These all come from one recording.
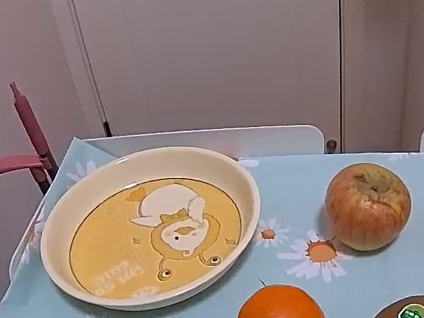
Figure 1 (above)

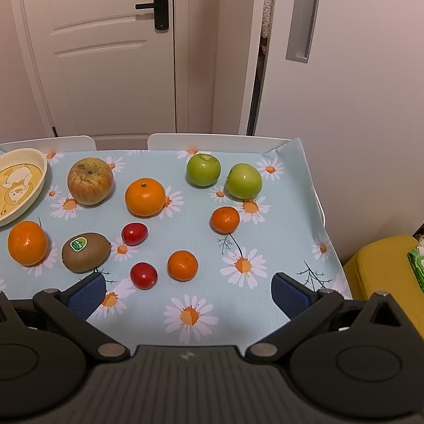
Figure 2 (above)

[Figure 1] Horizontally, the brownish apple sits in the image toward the right.
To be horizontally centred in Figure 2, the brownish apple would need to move right.
